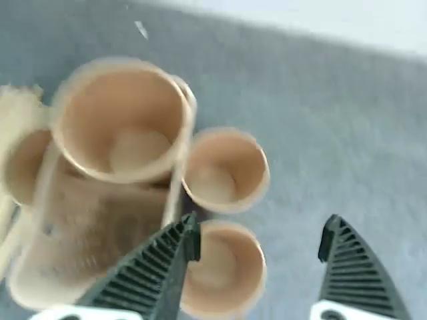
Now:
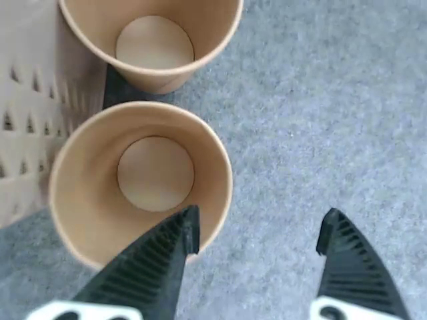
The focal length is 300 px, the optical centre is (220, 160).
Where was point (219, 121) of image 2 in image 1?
[252, 226]
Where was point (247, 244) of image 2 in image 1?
[274, 318]
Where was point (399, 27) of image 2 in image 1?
[371, 163]
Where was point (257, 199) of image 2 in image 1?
[280, 283]
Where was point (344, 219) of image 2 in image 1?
on the gripper
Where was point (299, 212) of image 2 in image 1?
[312, 294]
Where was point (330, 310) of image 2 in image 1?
on the gripper
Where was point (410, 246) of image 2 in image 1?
out of view
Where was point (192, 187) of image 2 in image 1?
[235, 273]
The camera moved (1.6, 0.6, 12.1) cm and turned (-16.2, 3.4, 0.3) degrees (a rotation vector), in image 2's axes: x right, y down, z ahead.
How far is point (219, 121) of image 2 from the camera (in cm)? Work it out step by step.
Match in image 1: (252, 226)
Lens distortion: small
Corrected for the turn = (252, 226) rotated by (16.2, -3.4, -0.3) degrees = (234, 140)
Parallax in y = 140 - 121 = 19 px
Pixels from centre = 140 - 160 = -20 px
Depth = (focal length * move down - pixels from centre * move ahead) / parallax = (300 * 0.6 - (-20) * 12.1) / 19 = (180 - (-242)) / 19 = 422 / 19 = 22.2 cm
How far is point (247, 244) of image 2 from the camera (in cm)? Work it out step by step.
Match in image 1: (274, 318)
Lens distortion: small
Corrected for the turn = (274, 318) rotated by (16.2, -3.4, -0.3) degrees = (252, 220)
Parallax in y = 220 - 244 = -24 px
Pixels from centre = 220 - 160 = 60 px
Depth = (focal length * move down - pixels from centre * move ahead) / parallax = (300 * 0.6 - 60 * 12.1) / (-24) = (180 - 726) / (-24) = -546 / (-24) = 22.8 cm
